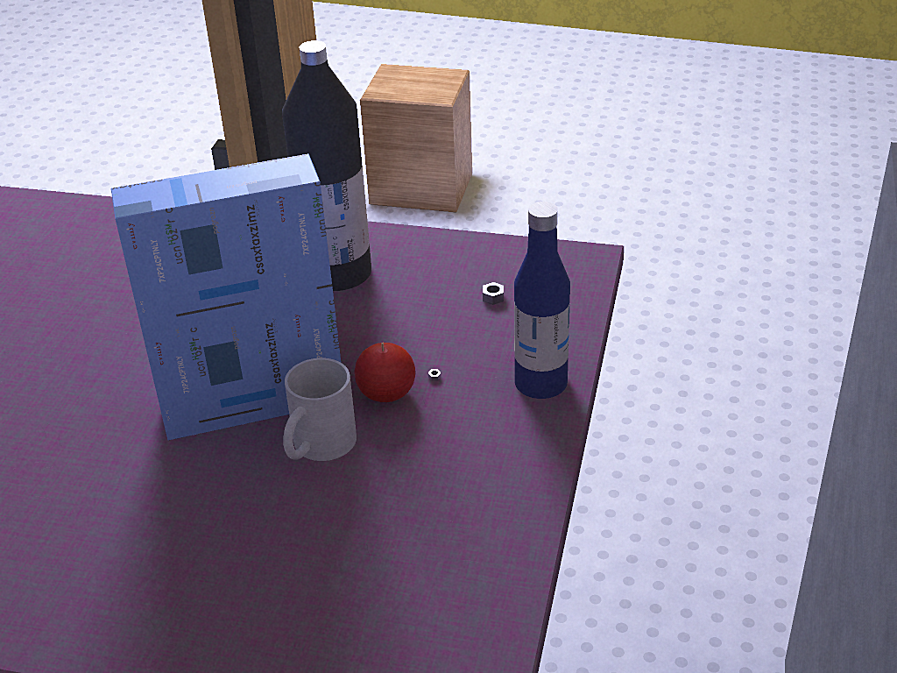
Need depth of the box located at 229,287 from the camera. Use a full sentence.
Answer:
Seen from the camera, the box located at 229,287 lies at a depth of 1.28 metres.
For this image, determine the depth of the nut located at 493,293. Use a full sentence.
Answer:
The picture puts the nut located at 493,293 at a depth of 1.55 metres.
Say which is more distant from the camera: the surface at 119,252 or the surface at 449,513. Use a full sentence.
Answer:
Comparing the surface at 119,252 with the surface at 449,513, the object at greater depth is the surface at 119,252.
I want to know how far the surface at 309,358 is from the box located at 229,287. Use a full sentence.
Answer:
The distance from the surface at 309,358 to the box located at 229,287 is 0.13 metres.
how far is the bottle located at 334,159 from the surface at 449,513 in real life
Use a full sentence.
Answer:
The straight-line distance between the surface at 449,513 and the bottle located at 334,159 is 0.45 metres.
